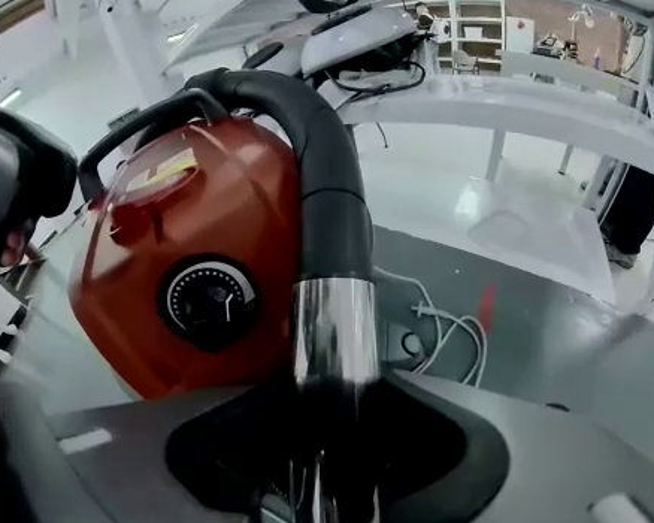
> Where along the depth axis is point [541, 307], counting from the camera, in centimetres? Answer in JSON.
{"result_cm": 37.9}
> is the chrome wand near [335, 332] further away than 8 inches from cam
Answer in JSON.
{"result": false}
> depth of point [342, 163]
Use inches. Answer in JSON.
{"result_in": 4.2}
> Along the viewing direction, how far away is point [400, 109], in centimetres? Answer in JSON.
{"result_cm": 41.7}
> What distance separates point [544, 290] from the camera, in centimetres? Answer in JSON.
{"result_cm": 39.8}
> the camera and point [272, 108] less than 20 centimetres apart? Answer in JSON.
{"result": true}
